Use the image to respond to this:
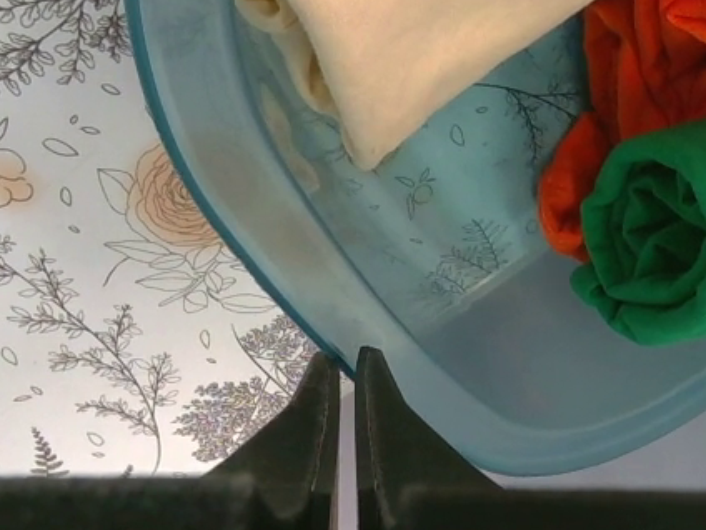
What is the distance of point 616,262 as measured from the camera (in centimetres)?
19.4

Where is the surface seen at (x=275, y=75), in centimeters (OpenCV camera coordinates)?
(-2.1, -5.1, 17.7)

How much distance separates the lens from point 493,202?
24.1 cm

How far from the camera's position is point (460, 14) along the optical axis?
128 millimetres

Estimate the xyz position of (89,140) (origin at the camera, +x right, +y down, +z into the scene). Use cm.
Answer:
(-7.1, -3.3, 17.6)

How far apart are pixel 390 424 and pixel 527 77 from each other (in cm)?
15.3

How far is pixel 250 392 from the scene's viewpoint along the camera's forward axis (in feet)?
0.842

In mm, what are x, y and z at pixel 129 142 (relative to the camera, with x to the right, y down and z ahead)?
(-62, -34, 181)

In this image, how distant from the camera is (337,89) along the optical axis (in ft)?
0.429

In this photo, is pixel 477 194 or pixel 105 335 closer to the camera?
pixel 105 335

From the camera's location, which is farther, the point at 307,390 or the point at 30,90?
the point at 30,90

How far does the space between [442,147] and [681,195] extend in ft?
0.262

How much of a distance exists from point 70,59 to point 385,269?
12.5 cm

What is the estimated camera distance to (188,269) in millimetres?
212

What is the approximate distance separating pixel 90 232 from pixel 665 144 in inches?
6.24

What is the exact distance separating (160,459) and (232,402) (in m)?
0.039

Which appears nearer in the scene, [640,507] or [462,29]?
[640,507]

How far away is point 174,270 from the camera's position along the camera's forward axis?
21.1cm

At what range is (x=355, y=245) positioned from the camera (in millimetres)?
230

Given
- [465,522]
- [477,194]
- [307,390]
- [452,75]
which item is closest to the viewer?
[465,522]

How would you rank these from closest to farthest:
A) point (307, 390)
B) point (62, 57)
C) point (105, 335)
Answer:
1. point (307, 390)
2. point (62, 57)
3. point (105, 335)

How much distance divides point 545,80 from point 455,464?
16.6cm

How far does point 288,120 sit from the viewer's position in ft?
0.619
